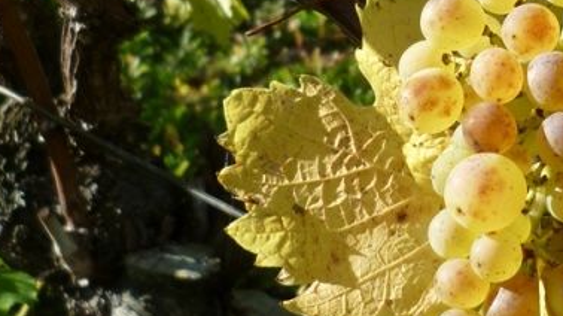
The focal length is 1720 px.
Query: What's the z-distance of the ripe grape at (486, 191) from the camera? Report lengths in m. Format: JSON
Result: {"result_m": 0.321}
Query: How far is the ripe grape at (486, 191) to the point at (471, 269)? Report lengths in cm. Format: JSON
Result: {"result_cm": 2.4}
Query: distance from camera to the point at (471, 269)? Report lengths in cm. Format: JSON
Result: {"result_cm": 33.8}
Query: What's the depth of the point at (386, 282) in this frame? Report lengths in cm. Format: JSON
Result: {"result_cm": 35.2}
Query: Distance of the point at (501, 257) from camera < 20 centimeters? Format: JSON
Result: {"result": false}
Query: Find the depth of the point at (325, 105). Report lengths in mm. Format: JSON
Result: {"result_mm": 358}
